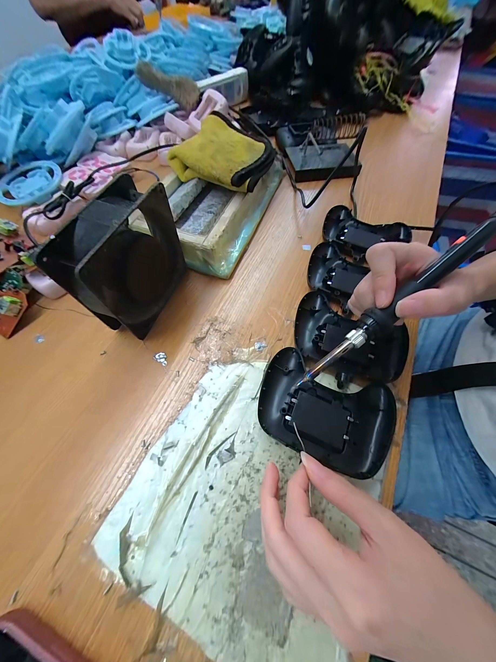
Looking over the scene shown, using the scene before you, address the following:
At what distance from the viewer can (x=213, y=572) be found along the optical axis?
0.544ft

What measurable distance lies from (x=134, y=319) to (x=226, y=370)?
11.3cm

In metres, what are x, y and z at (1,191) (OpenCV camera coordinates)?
(-0.405, -0.230, 0.352)

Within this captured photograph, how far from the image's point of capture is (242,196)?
1.038 feet

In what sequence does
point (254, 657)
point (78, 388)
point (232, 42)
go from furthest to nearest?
point (232, 42), point (78, 388), point (254, 657)

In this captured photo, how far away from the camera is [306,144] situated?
0.410 metres

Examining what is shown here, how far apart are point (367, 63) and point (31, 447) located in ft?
3.195

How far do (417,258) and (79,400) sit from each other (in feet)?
1.111

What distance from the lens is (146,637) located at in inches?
5.92

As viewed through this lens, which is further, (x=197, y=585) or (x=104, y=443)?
(x=104, y=443)

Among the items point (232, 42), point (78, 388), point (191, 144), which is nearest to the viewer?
point (78, 388)

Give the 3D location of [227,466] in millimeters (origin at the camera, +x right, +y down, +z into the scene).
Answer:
(-19, 124, 197)

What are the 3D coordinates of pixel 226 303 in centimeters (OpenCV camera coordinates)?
(-2.8, -3.6, 28.0)

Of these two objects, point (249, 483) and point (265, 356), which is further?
point (265, 356)

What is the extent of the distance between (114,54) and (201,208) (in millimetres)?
508

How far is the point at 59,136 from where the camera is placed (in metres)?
0.365

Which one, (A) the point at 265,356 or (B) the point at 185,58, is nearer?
(A) the point at 265,356

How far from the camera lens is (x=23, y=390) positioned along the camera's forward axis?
0.231 meters

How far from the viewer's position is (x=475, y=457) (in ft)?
0.886

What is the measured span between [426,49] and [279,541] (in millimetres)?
984

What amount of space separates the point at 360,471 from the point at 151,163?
1.925 ft

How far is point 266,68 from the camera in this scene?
20.64 inches

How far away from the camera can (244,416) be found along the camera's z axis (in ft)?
0.711
